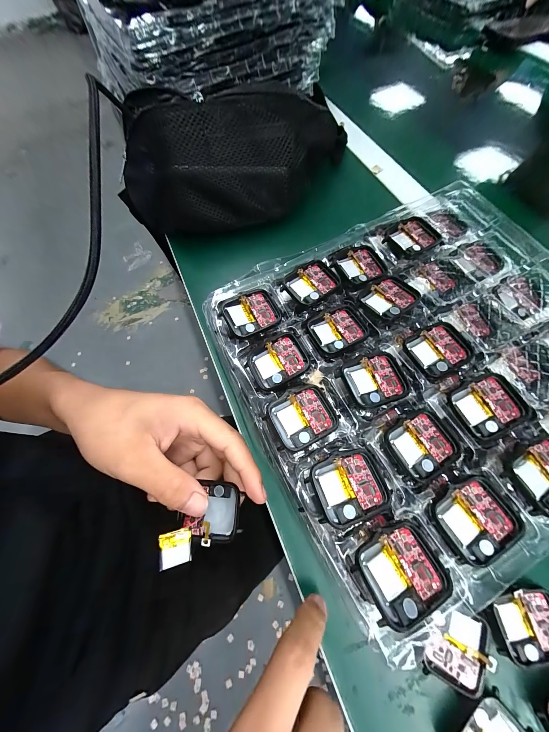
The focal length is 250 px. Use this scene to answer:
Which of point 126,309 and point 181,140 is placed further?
point 126,309

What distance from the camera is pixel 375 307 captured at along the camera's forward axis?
8.06 inches

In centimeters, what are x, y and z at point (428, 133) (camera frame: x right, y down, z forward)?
(45.7, -69.1, 74.1)

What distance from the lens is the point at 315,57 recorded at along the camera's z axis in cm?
37.3

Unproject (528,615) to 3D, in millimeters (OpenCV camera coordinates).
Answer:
(168, 165, 165)

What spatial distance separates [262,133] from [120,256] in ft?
4.156

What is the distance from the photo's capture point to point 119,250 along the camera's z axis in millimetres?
1246

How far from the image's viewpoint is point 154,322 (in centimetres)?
109.6

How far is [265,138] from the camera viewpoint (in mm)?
266

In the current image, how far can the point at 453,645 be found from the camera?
0.163 meters

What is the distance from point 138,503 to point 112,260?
1.333m

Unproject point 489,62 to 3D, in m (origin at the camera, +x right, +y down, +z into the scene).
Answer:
(0.457, -0.644, 0.530)

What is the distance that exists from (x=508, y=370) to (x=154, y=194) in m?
0.399

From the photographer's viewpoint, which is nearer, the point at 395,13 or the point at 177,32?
the point at 177,32

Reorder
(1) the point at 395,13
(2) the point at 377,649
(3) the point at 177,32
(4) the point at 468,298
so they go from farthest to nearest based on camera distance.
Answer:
(1) the point at 395,13 > (3) the point at 177,32 > (4) the point at 468,298 > (2) the point at 377,649

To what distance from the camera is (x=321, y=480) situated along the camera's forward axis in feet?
0.516

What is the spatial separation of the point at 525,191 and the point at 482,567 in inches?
45.25

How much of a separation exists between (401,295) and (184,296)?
108.4 centimetres

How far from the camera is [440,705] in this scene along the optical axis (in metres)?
0.157

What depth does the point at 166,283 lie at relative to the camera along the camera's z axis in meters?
1.166

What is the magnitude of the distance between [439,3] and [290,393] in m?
0.935

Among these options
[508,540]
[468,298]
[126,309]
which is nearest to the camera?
[508,540]

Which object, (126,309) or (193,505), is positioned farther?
(126,309)
